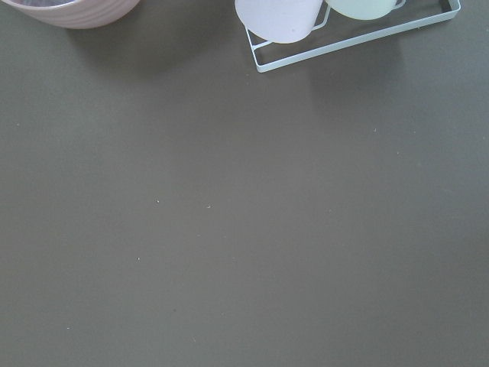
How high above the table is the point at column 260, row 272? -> ~0.0 cm
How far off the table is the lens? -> ~38.3 cm
